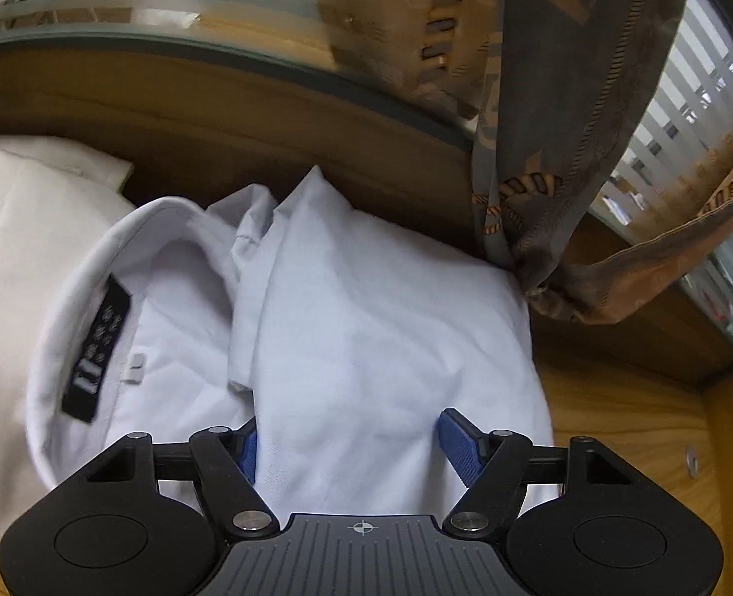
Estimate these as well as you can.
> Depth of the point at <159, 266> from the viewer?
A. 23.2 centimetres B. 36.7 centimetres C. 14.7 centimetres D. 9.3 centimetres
C.
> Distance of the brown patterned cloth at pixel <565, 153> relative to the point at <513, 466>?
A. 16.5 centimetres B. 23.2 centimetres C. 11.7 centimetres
A.
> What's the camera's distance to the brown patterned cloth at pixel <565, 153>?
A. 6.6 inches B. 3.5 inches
A.
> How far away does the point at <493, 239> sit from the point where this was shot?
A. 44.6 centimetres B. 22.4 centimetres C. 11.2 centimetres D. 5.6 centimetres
B.
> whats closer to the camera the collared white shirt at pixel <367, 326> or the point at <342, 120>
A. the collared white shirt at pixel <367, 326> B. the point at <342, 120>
A.
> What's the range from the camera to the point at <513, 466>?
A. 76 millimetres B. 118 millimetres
A.
